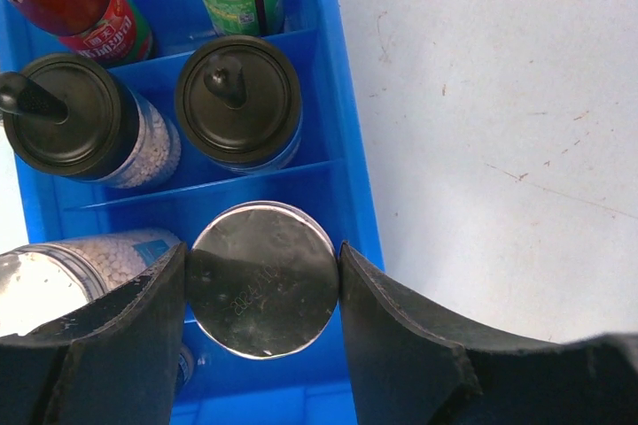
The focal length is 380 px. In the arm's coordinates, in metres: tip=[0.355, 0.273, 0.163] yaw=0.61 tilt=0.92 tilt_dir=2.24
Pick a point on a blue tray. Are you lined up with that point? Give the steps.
Blue tray: pixel (289, 390)
Spot straight below the gripper: (264, 255)
Gap right in the picture ~ 0.007 m
Gap up in the picture ~ -0.116 m
Picture right, in the arm's axes = (cos(yaw), sin(yaw)) = (cos(0.61), sin(0.61)) = (0.820, 0.573)
Picture up, in the arm's axes = (-sin(yaw), cos(yaw)) = (-0.573, 0.820)
Move = gap right * picture right + gap up * picture up = 0.007 * (0.820, 0.573) + (-0.116) * (-0.573, 0.820) = (0.072, -0.091) m
Goal = tip + move = (0.355, 0.273) + (0.072, -0.091) = (0.427, 0.182) m
Distance to move = sqrt(0.072**2 + (-0.091)**2) = 0.116 m
Lined up (within 0.02 m)? 0.116 >= 0.02, so no
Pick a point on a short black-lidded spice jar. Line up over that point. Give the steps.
Short black-lidded spice jar: pixel (237, 86)
Spot straight below the gripper: (264, 255)
Gap right in the picture ~ -0.010 m
Gap up in the picture ~ 0.067 m
Picture right, in the arm's axes = (cos(yaw), sin(yaw)) = (cos(0.61), sin(0.61)) = (0.820, 0.573)
Picture up, in the arm's axes = (-sin(yaw), cos(yaw)) = (-0.573, 0.820)
Move = gap right * picture right + gap up * picture up = -0.010 * (0.820, 0.573) + 0.067 * (-0.573, 0.820) = (-0.047, 0.049) m
Goal = tip + move = (0.355, 0.273) + (-0.047, 0.049) = (0.308, 0.322) m
Distance to move = sqrt((-0.047)**2 + 0.049**2) = 0.068 m
Lined up before the move (within 0.02 m)? 0.068 >= 0.02, so no
